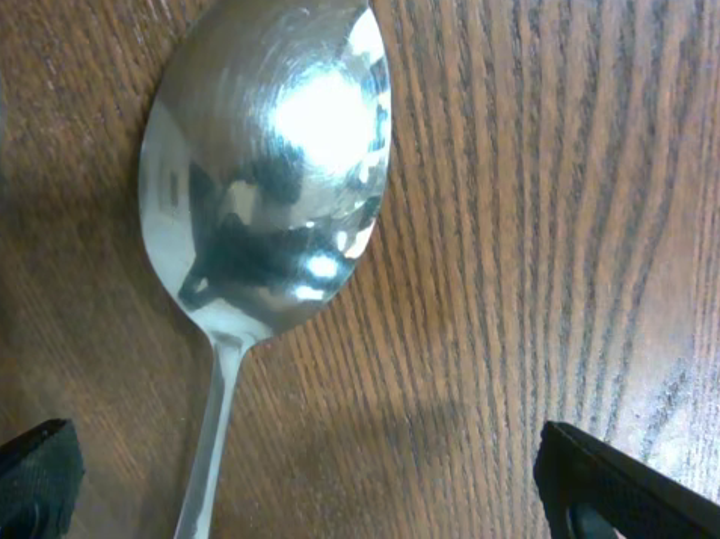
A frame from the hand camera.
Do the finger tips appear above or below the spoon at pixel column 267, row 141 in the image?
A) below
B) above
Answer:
A)
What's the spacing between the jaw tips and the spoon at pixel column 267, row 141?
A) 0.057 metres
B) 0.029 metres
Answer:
A)
